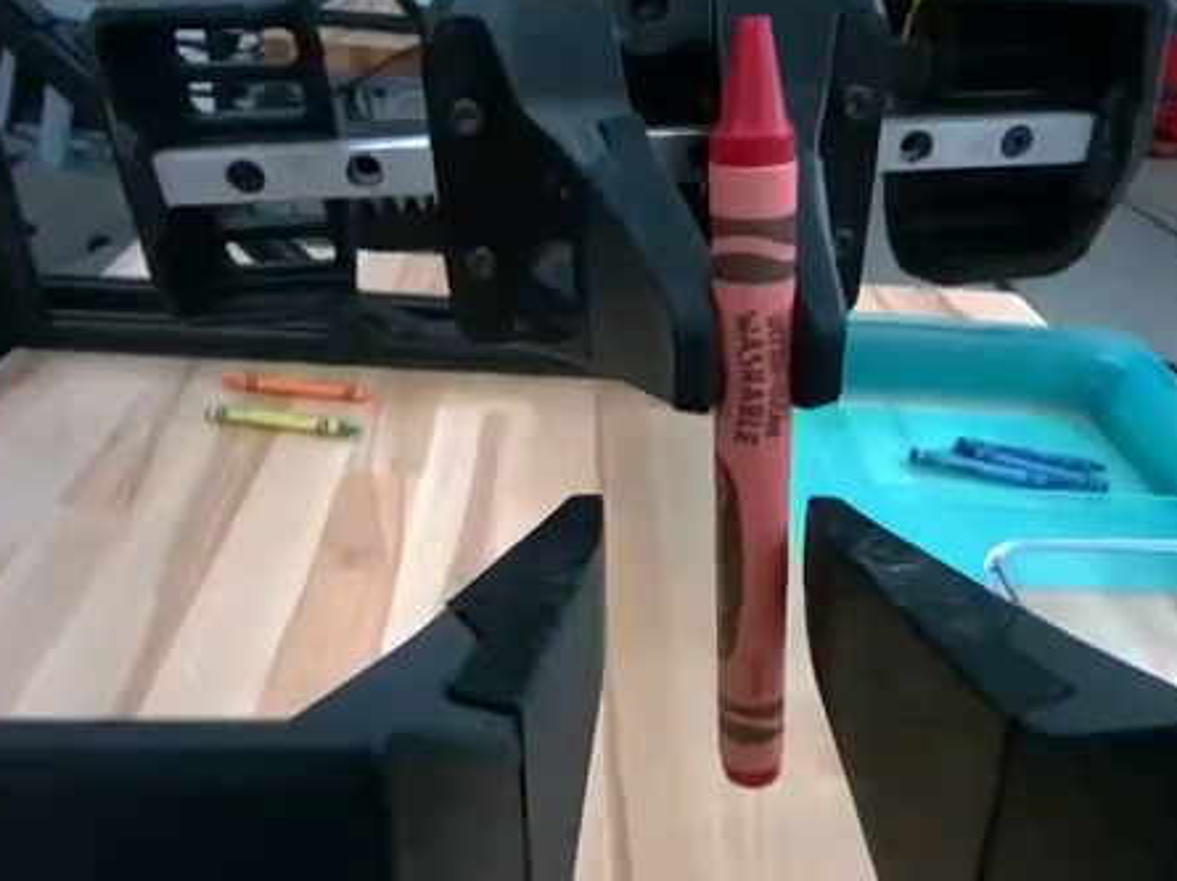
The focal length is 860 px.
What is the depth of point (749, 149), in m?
0.086
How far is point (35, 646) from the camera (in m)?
0.355
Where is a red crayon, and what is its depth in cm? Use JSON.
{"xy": [747, 406], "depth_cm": 9.3}
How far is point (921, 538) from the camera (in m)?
0.425
